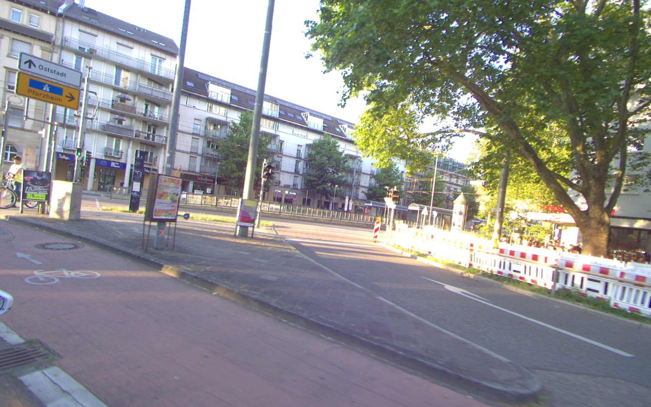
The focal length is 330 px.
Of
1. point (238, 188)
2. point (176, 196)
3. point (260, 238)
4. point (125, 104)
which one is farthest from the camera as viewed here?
point (238, 188)

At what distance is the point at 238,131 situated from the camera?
49091 millimetres

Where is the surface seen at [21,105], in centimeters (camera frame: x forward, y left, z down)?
(3639, 3324, -1124)

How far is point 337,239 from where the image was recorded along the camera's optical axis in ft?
59.2

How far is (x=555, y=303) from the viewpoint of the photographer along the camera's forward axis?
862cm

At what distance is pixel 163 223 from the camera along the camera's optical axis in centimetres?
693

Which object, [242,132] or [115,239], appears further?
[242,132]

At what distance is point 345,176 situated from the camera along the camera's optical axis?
190 ft

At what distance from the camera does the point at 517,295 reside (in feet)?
29.6

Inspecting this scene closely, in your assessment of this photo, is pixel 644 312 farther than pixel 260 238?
No

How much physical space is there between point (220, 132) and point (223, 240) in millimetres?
45359

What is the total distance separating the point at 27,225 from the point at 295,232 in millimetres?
11569

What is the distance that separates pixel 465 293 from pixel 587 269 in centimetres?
372

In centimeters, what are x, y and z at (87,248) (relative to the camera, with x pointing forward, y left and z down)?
(678, 486, 70)

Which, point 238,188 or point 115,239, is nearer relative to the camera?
point 115,239

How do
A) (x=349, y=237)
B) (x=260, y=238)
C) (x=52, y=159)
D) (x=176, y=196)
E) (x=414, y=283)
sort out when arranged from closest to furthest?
1. (x=176, y=196)
2. (x=414, y=283)
3. (x=260, y=238)
4. (x=349, y=237)
5. (x=52, y=159)

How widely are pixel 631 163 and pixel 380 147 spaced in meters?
14.3

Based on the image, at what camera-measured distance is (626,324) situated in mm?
7326

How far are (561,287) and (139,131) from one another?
1899 inches

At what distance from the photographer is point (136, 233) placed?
869cm

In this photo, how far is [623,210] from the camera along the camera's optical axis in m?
22.9

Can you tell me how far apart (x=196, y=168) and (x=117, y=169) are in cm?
1033

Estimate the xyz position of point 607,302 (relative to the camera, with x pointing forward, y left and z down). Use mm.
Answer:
(8428, -7067, 2167)
